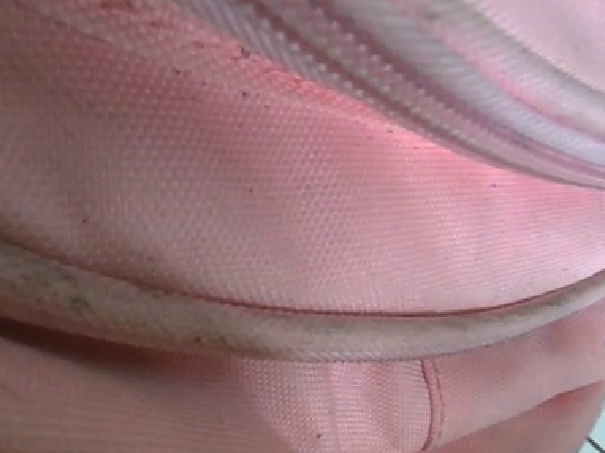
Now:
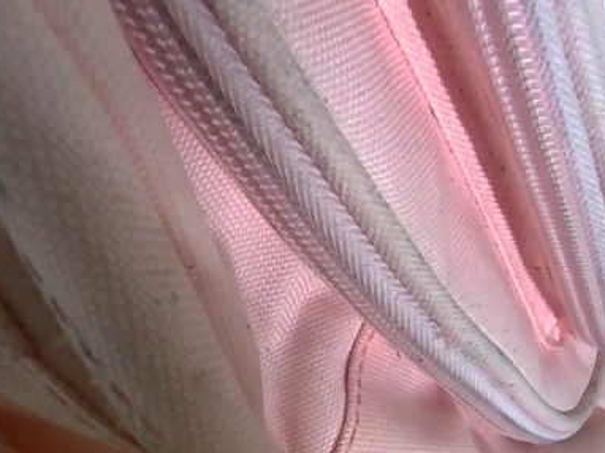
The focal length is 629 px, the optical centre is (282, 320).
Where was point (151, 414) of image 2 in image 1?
moved
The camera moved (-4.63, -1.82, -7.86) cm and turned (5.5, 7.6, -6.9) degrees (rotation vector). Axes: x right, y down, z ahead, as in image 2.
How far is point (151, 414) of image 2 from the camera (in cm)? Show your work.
Match in image 1: it moved, so can't triangulate
Estimated depth ≈ 6.6 cm
